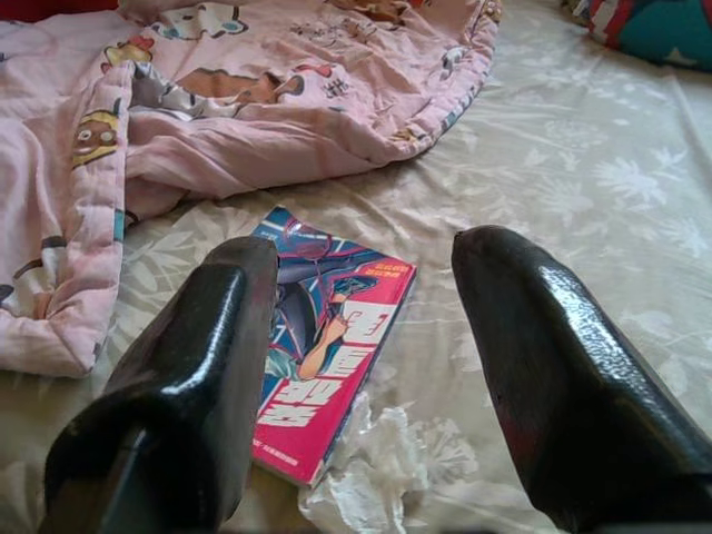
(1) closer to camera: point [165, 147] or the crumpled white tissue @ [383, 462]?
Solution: The crumpled white tissue @ [383, 462].
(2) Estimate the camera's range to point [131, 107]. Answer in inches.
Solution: Maybe 21 inches.
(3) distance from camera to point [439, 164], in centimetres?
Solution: Approximately 58 centimetres.
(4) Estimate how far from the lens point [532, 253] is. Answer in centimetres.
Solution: Roughly 8 centimetres.
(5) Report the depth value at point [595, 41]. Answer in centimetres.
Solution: Estimated at 97 centimetres.
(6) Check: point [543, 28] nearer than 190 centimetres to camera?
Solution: Yes
